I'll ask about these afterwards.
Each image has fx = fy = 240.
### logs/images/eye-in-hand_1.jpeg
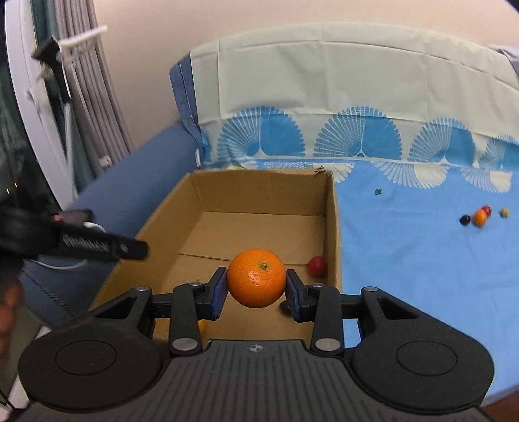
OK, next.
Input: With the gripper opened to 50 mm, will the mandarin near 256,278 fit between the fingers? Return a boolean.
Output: true
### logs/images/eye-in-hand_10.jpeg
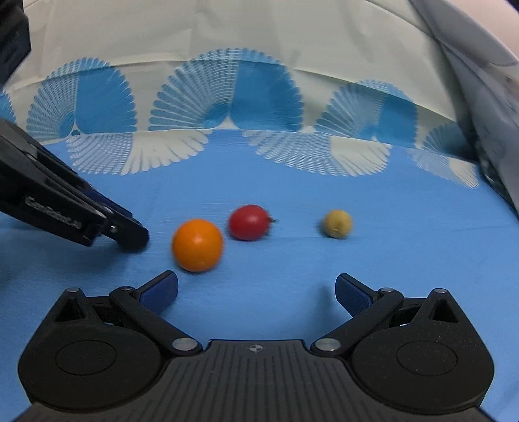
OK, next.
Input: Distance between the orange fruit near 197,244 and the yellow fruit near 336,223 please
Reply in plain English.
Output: Just about 120 mm.
